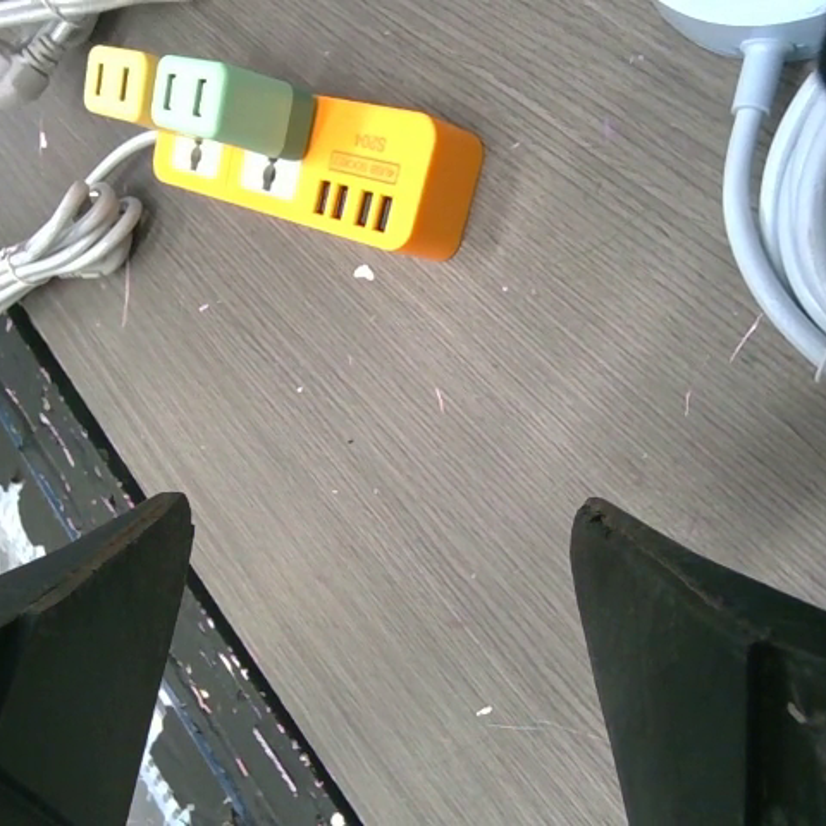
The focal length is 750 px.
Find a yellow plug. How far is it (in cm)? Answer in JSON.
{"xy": [117, 67], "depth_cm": 28.5}
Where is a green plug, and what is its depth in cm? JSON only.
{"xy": [224, 104], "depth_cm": 25.2}
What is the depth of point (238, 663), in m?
0.384
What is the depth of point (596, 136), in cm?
25.0
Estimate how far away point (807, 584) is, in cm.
22.0
